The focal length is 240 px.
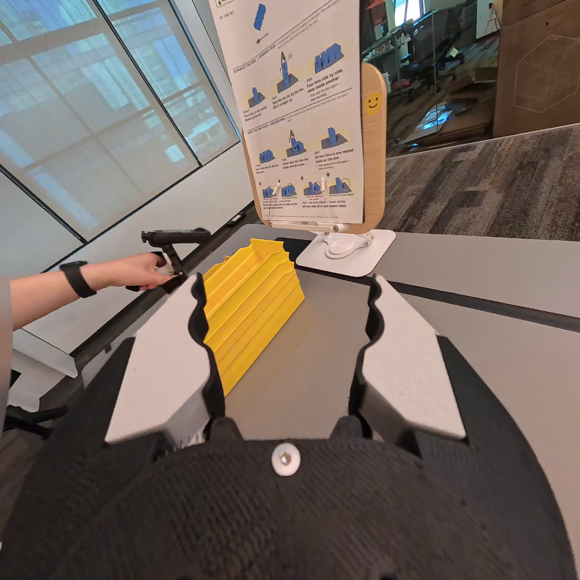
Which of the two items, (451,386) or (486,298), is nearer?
(451,386)

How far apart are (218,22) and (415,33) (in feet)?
16.683

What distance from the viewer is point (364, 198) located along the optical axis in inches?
15.68

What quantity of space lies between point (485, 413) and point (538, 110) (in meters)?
2.827

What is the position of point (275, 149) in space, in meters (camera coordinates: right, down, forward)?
(-0.029, -0.281, 0.487)

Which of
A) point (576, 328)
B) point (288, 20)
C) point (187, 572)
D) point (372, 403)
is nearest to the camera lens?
point (187, 572)

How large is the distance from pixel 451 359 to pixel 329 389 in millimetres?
335

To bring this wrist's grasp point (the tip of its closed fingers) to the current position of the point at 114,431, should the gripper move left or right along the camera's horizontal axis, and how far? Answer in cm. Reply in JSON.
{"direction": "left", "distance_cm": 4.1}

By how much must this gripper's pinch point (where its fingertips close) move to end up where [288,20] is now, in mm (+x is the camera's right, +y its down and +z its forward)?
(-1, -394, 214)

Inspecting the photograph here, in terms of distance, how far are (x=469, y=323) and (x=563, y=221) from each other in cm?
147.6

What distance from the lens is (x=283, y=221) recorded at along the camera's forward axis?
55.2 centimetres

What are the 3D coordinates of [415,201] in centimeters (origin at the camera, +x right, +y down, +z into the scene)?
(98.6, -69.6, 191.6)

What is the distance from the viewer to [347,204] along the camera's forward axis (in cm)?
42.1

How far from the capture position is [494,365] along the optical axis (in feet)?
1.037

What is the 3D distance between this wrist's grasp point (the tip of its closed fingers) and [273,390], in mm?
332

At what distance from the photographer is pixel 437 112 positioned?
2672mm

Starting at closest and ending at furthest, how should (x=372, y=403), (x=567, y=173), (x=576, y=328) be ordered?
(x=372, y=403), (x=576, y=328), (x=567, y=173)

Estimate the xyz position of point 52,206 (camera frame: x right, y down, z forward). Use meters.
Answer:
(-2.185, -0.769, 2.240)

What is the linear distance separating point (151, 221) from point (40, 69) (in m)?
1.388

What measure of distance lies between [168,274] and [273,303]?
237 millimetres

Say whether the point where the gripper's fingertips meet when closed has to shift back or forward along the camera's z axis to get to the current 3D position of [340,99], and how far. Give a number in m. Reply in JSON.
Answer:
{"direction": "forward", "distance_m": 0.205}

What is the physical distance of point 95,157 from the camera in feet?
7.809

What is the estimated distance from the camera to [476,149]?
2.072m

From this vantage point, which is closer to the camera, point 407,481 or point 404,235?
point 407,481

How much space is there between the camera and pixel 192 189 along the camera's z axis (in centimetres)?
297.6

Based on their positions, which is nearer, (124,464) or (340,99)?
(124,464)

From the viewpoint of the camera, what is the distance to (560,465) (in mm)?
236
